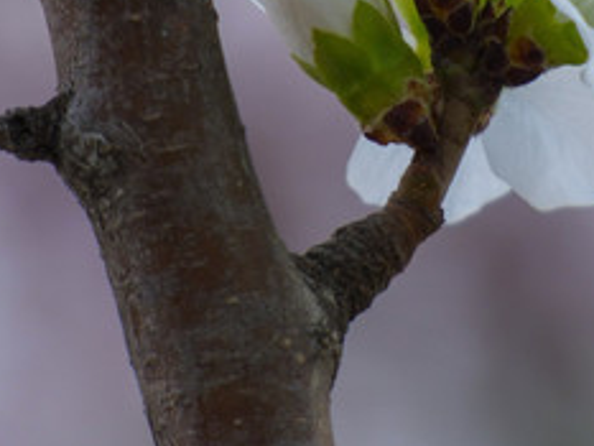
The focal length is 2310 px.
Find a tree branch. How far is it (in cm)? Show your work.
Location: (406, 205)
Opposite edges: (332, 314), (478, 39)
Apparent span = √((478 − 332)² + (314 − 39)²) = 311 px
Physical span ≈ 1.9 cm
Distance = focal length × physical span ÷ apparent span = 2310 × 1.9 ÷ 311 = 14.1 cm
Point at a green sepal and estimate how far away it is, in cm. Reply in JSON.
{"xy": [365, 62], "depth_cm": 14.7}
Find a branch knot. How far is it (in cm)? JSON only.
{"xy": [21, 131], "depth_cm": 13.0}
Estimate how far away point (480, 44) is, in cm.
14.9
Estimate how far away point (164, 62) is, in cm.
12.9
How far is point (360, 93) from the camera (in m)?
0.147
